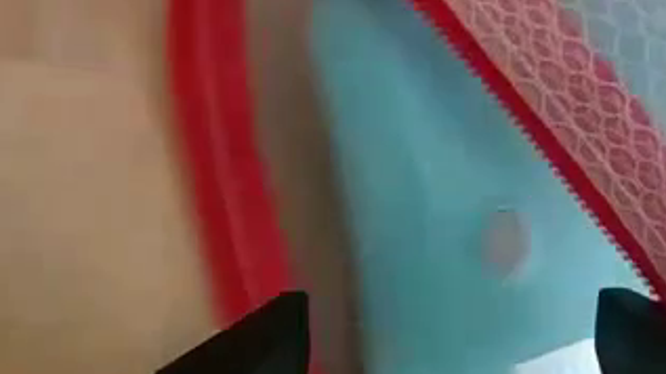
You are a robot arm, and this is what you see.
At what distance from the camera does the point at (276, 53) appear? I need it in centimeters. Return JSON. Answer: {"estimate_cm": 15.3}
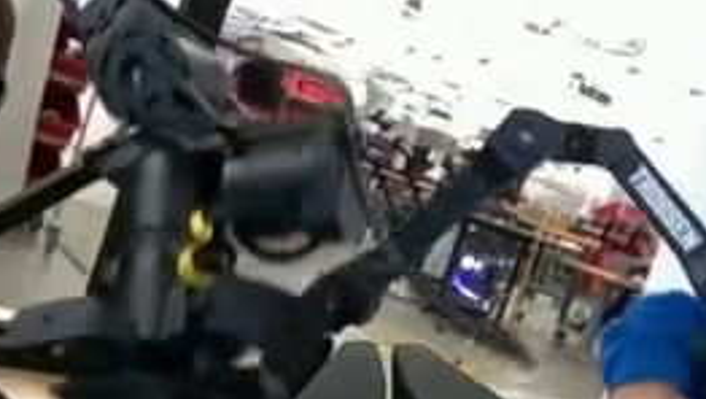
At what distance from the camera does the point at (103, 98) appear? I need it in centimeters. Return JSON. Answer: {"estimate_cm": 49.8}
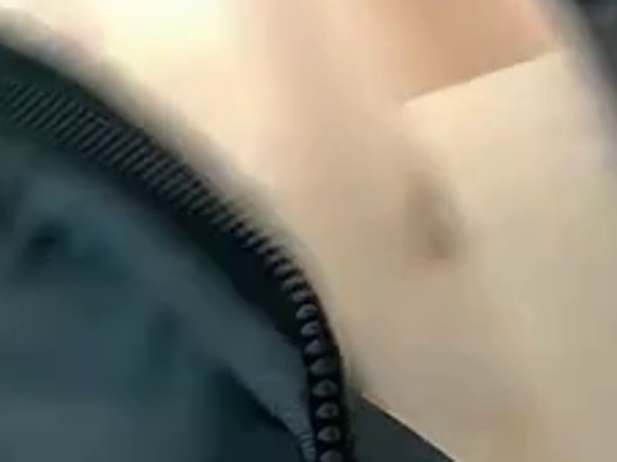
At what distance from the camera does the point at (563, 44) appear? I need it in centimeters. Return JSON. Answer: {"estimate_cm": 27.1}
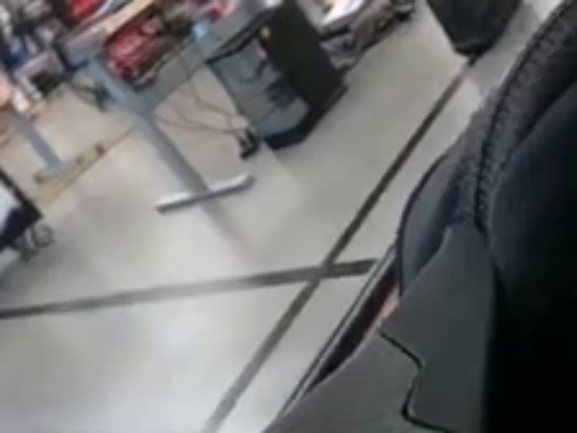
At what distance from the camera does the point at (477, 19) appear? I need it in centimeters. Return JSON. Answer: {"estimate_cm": 345.3}
